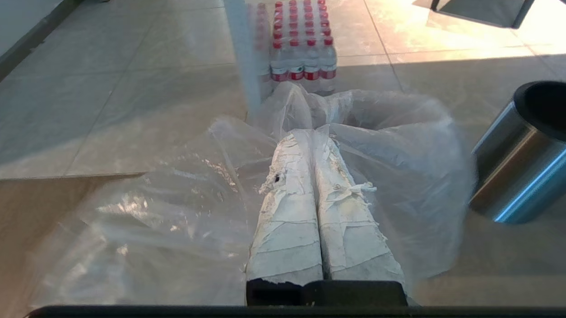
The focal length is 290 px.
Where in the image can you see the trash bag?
[173, 213]

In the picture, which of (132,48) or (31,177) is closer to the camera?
(31,177)

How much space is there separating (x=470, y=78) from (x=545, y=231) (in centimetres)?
67.6

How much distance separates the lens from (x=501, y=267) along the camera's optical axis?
724 mm

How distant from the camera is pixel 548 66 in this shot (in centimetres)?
122.6

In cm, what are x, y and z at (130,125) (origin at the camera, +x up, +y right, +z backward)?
(13.0, -59.1, -112.4)

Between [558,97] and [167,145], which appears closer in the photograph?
[558,97]

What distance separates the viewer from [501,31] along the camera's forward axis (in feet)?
4.609

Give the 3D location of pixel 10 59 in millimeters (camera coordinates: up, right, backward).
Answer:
(498, -1362, -1443)

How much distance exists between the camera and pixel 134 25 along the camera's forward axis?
167.8 cm

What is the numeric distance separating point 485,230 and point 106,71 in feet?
5.357

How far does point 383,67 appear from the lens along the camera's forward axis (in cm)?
126.4

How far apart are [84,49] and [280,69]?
3.793 feet

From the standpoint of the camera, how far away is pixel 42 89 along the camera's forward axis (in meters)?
1.326

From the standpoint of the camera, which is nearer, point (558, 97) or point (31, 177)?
point (558, 97)

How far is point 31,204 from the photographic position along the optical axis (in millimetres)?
915

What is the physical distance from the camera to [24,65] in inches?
57.79

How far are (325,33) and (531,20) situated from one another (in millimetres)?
1180
